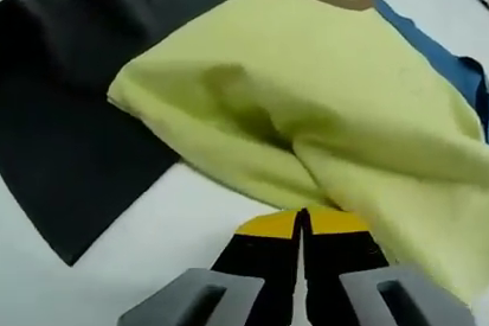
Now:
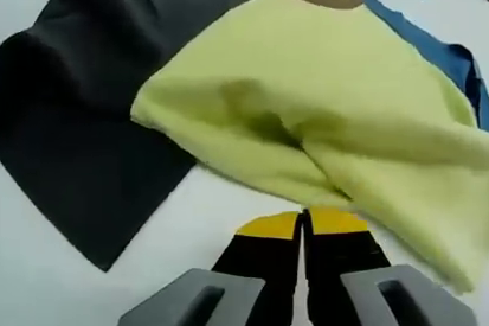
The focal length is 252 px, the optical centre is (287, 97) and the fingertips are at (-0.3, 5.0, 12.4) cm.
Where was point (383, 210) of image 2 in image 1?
[378, 224]
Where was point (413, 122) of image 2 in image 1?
[418, 132]
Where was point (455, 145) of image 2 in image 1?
[461, 160]
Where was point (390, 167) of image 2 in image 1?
[388, 179]
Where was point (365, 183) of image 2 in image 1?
[360, 193]
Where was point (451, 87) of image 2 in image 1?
[460, 99]
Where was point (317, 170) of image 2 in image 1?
[308, 175]
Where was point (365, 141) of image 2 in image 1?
[363, 148]
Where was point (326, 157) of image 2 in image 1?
[318, 162]
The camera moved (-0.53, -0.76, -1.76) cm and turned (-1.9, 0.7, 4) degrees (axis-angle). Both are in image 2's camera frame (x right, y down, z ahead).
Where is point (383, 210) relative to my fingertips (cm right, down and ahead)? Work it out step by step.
Same point in image 1: (378, 224)
Lens distortion: too large to triangulate
Estimated depth ≈ 13.9 cm
Right of the camera ≈ 6.0 cm
Down from the camera ≈ 7.1 cm
From the fingertips = (right, down, depth) − fingertips = (6.0, 7.1, 13.9) − (-0.3, 5.0, 12.4) = (6.3, 2.1, 1.5) cm
Would the fingertips close on that exact spot? no
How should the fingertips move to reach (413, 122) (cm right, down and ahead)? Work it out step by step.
Same point in image 1: (418, 132)
Lens distortion: too large to triangulate
Estimated depth ≈ 14.4 cm
Right of the camera ≈ 7.9 cm
Down from the camera ≈ 1.6 cm
From the fingertips = (right, down, depth) − fingertips = (7.9, 1.6, 14.4) − (-0.3, 5.0, 12.4) = (8.2, -3.4, 2.0) cm
Would the fingertips close on that exact spot? no
